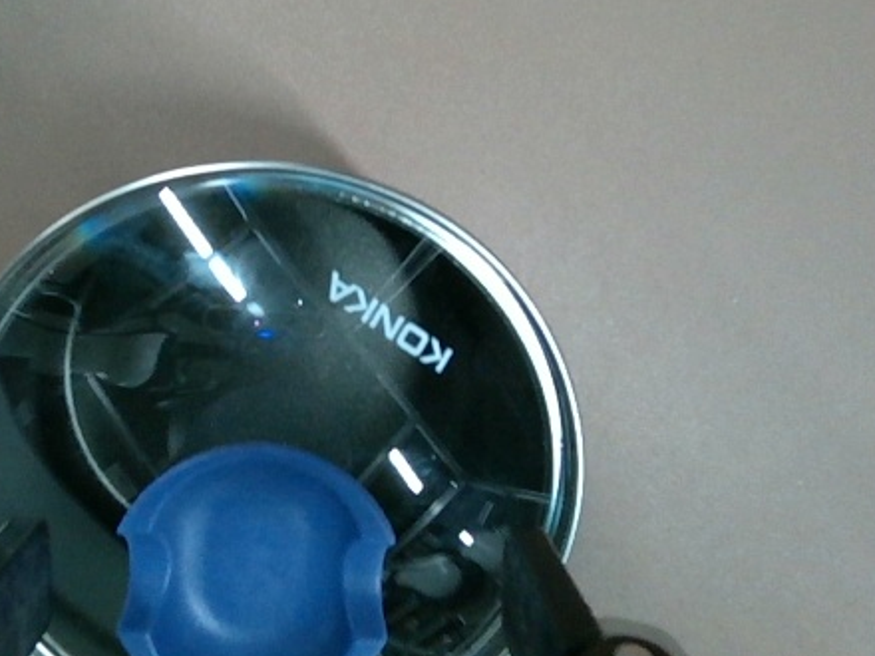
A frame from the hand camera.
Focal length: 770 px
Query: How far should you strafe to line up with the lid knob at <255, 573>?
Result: Left 0.4 cm.
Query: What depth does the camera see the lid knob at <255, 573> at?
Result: 16.0 cm.
